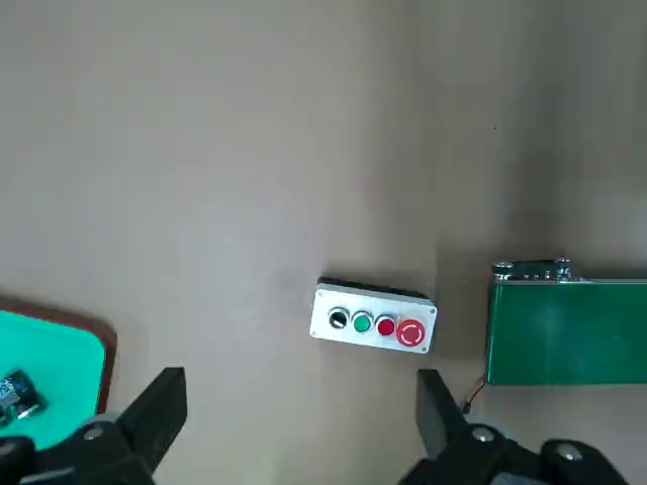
Work out how far left or right the pale oblong block at pixel (x=372, y=317) is from the claw.
Options: left 7 cm | right 7 cm

right 7 cm

Along the line the hand is pointing, how far ahead of the fingertips does the pale oblong block at pixel (x=372, y=317) lie?
Options: 38 cm | 78 cm | 163 cm

38 cm

